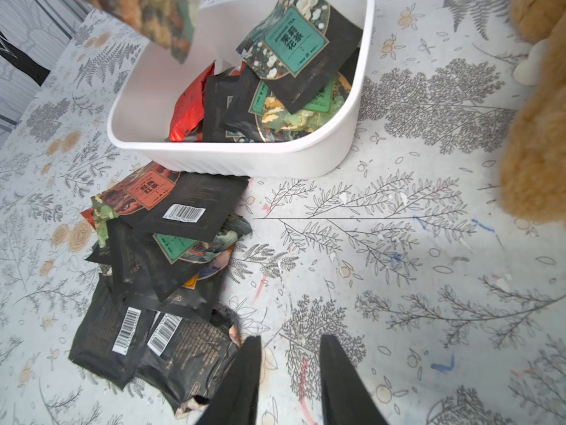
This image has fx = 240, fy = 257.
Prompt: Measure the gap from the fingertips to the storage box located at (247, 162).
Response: 13.6 cm.

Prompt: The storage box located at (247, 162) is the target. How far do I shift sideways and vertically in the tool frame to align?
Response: Left 3.6 cm / up 3.6 cm.

